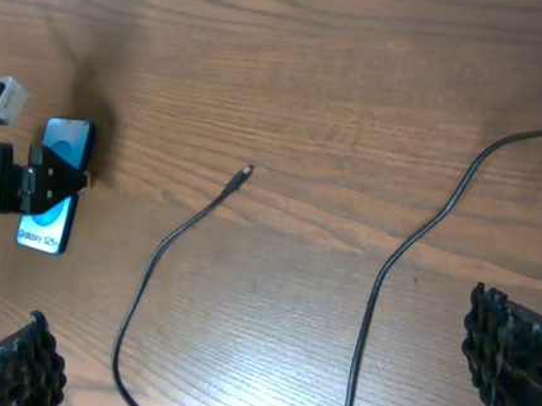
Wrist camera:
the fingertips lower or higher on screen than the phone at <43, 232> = lower
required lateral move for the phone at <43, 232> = left
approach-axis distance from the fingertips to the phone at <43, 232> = 32.8 centimeters
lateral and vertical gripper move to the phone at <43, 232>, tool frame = left 23.1 centimeters and down 16.1 centimeters
